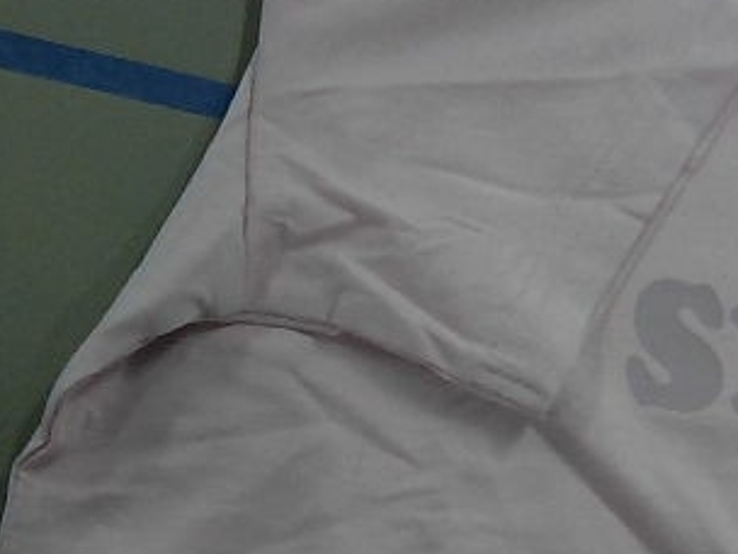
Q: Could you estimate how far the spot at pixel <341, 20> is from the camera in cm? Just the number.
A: 30.1
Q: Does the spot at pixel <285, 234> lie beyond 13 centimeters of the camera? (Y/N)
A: Y
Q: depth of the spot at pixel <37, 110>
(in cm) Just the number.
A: 28.4
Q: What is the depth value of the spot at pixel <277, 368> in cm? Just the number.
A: 27.5
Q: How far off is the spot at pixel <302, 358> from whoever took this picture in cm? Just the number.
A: 27.7
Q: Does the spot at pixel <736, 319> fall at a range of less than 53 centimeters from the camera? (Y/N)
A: Y
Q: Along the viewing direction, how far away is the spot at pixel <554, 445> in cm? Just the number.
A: 28.1
